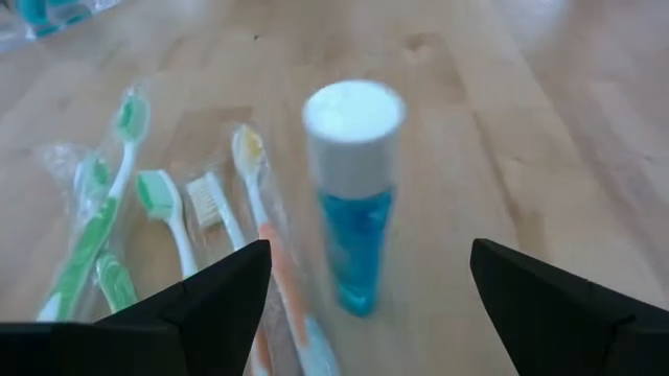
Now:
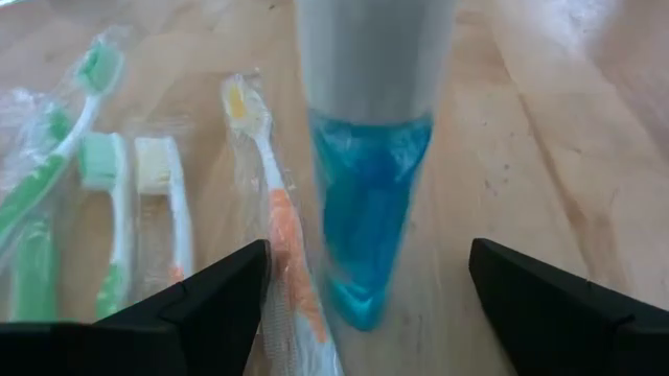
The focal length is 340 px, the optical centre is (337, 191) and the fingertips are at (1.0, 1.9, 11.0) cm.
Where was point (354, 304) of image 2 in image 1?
[353, 298]
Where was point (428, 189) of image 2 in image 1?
[403, 201]
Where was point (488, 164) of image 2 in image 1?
[448, 174]
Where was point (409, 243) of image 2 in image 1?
[393, 247]
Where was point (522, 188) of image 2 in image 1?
[475, 195]
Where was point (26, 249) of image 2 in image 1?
[107, 277]
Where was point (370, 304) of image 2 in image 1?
[365, 299]
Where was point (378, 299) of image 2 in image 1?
[371, 296]
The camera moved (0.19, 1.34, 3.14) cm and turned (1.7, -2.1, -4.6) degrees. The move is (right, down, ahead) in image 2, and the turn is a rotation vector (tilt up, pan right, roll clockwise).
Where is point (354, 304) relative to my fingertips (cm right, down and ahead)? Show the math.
Same point in image 1: (353, 298)
Lens distortion: small
Corrected for the turn = (353, 298) rotated by (-1.7, 2.1, 4.6) degrees = (357, 311)
Parallax in y = 311 − 304 = 7 px, too small to triangulate
Estimated depth ≈ 9.1 cm
Right of the camera = (x − centre x) × depth / focal length = (354 − 337) × 9.1 / 340 = 0.5 cm
Down from the camera = (y − centre y) × depth / focal length = (304 − 191) × 9.1 / 340 = 3.0 cm
Offset = (right, down, depth) − fingertips = (0.5, 3.0, 9.1) − (1.0, 1.9, 11.0) = (-0.5, 1.1, -1.9) cm
Would the fingertips close on that exact spot? yes
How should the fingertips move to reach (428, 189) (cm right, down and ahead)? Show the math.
Same point in image 1: (403, 201)
Lens distortion: small
Corrected for the turn = (403, 201) rotated by (-1.7, 2.1, 4.6) degrees = (415, 217)
Parallax in y = 217 − 189 = 28 px
Pixels from centre = 217 − 191 = 26 px
Depth = (focal length × move down − pixels from centre × move ahead) / parallax = (340 × 1.34 − 26 × 3.14) / 28 = (455.6 − 81.64) / 28 = 373.96 / 28 = 13.4 cm
Right of the camera = (x − centre x) × depth / focal length = (428 − 337) × 13.4 / 340 = 3.6 cm
Down from the camera = (y − centre y) × depth / focal length = (189 − 191) × 13.4 / 340 = -0.1 cm
Offset = (right, down, depth) − fingertips = (3.6, -0.1, 13.4) − (1.0, 1.9, 11.0) = (2.6, -2.0, 2.4) cm
Would the fingertips close on that exact spot? no
